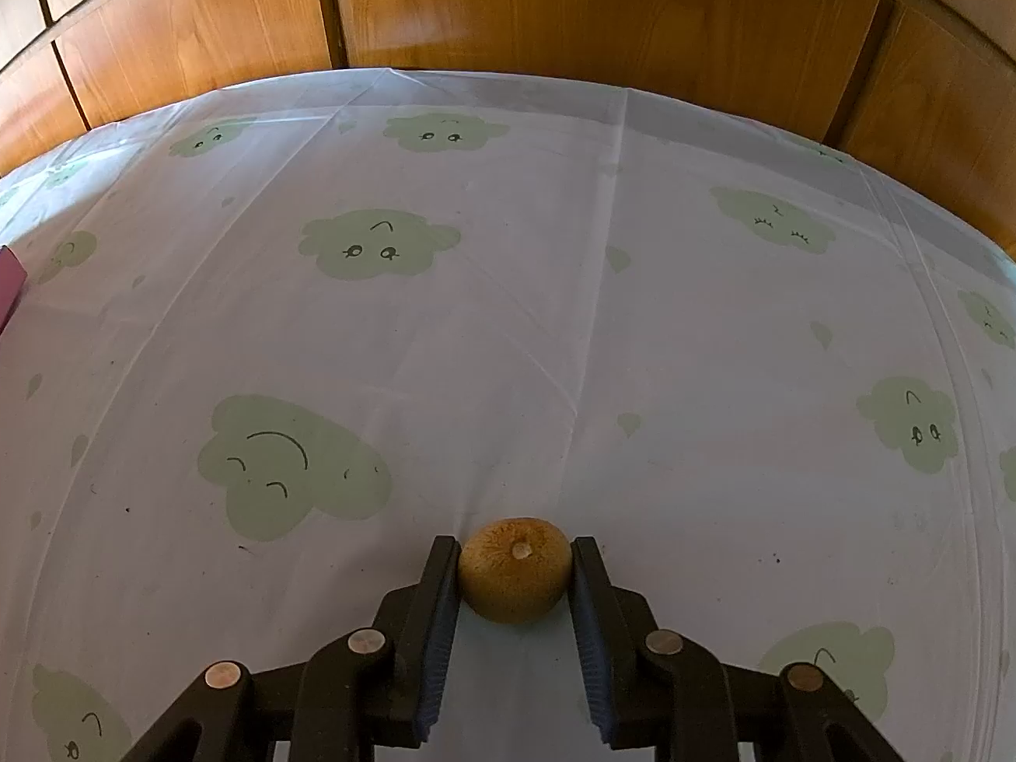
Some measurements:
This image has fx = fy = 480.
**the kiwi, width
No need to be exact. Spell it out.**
Three centimetres

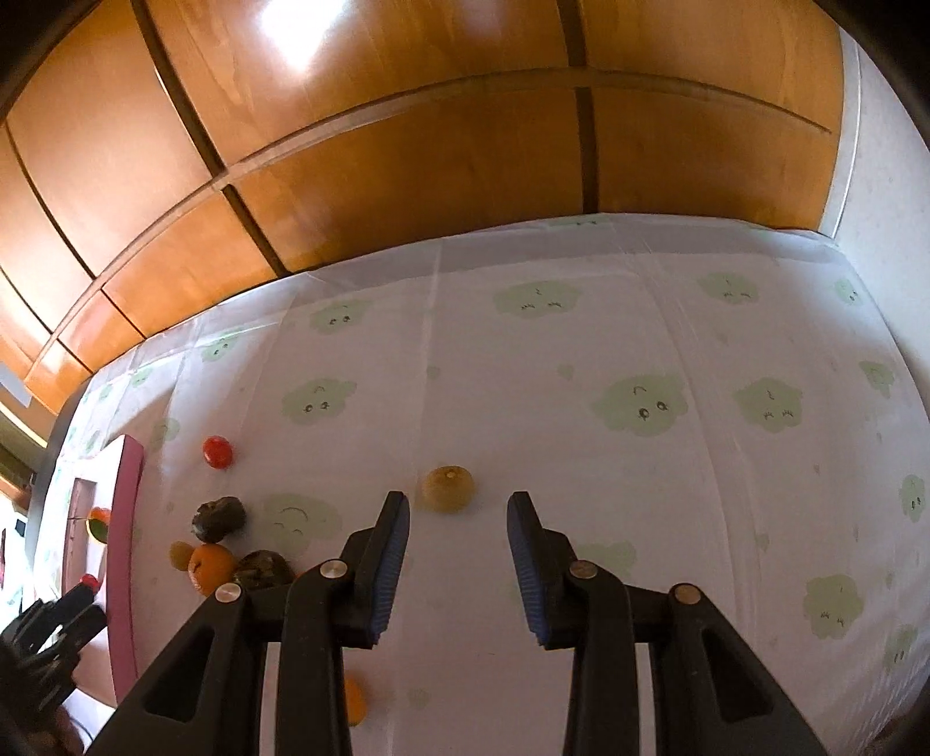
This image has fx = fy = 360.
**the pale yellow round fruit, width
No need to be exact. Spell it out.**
Three centimetres

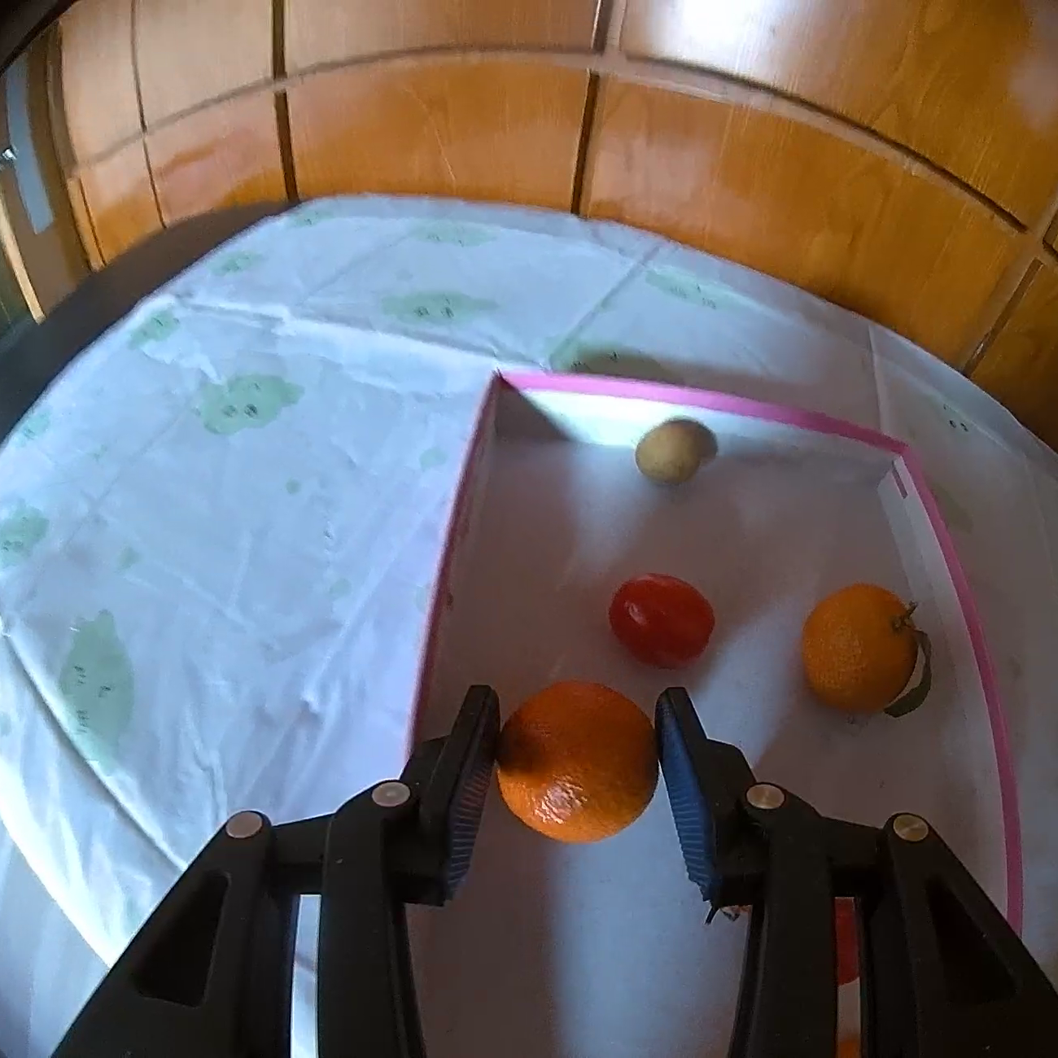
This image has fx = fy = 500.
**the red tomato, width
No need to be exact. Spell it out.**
Three centimetres

